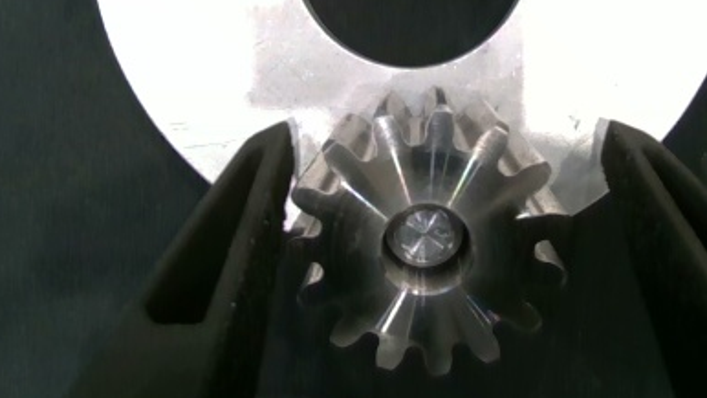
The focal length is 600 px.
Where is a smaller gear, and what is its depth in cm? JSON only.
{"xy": [431, 219], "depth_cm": 10.7}
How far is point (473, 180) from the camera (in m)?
0.104
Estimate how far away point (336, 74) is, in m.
0.128
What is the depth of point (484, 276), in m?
0.106
